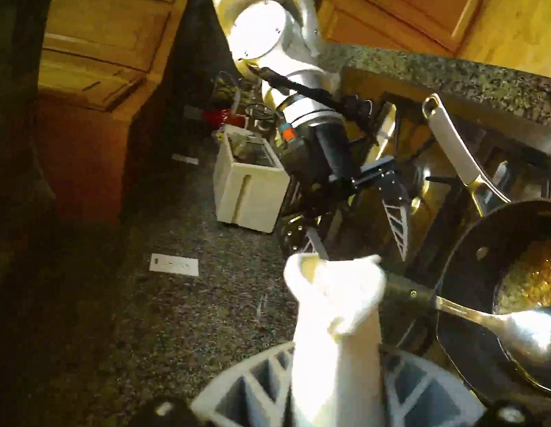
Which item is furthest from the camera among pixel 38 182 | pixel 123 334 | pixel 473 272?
pixel 38 182

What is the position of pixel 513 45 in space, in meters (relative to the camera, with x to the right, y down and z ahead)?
(1.040, -0.791, 1.305)

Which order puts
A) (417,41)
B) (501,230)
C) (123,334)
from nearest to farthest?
(501,230), (123,334), (417,41)

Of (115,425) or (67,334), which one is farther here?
(67,334)

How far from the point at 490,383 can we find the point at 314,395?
0.208m

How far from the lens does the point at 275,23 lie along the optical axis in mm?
374

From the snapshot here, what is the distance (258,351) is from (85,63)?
4.092ft

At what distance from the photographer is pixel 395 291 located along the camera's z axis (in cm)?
28.3

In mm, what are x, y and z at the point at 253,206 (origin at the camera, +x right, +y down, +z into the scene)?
(-73, -25, 1067)

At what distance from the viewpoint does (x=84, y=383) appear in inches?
19.33

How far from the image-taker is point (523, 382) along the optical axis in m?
0.201

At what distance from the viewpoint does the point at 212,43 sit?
184.7 cm

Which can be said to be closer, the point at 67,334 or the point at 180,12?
the point at 67,334

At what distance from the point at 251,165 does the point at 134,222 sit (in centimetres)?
36.3

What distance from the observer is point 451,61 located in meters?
0.483

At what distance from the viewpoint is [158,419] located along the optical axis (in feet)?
0.241

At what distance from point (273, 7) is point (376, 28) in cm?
129.9

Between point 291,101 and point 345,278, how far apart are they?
301 mm

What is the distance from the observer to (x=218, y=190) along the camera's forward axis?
114.5 cm

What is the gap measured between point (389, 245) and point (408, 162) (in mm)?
134

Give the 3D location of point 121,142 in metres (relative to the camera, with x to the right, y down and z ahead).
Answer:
(-0.368, -0.171, 0.832)

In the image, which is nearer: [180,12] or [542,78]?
[542,78]

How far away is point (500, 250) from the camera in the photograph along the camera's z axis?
0.261m
